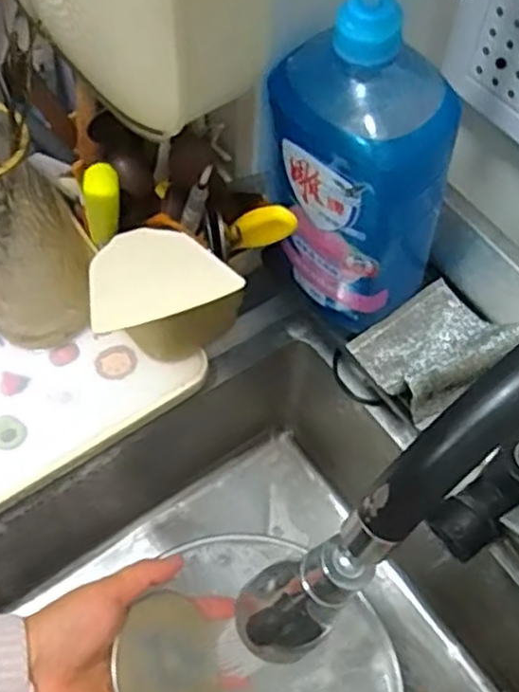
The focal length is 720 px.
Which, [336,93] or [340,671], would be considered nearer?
[336,93]

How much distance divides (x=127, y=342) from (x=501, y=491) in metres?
0.336

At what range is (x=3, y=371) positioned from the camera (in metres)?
0.622

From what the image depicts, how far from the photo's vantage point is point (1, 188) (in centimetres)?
48.0

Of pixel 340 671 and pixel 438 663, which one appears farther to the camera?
pixel 438 663

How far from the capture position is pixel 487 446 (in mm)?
261

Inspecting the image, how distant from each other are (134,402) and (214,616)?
19.0cm

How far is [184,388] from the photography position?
2.030 ft

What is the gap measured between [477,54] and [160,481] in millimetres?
510

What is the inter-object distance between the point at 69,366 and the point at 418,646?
45.2 cm

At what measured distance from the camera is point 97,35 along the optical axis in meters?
0.380

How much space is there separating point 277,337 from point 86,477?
217 mm

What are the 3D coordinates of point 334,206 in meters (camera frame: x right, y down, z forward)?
(0.047, -0.087, 0.458)

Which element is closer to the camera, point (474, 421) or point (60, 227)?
point (474, 421)

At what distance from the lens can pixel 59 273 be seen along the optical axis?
1.870 feet

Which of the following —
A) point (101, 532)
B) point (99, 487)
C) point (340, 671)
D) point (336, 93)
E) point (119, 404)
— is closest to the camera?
point (336, 93)

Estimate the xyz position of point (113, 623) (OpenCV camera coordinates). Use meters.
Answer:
(-0.091, 0.172, 0.443)

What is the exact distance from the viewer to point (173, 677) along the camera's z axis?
46.2 cm

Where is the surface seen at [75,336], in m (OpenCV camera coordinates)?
(-0.162, -0.008, 0.638)

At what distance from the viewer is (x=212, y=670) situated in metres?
0.482

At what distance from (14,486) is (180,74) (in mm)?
353

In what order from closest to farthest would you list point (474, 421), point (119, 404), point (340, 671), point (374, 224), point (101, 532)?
point (474, 421)
point (374, 224)
point (340, 671)
point (119, 404)
point (101, 532)

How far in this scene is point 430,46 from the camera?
57.4 centimetres
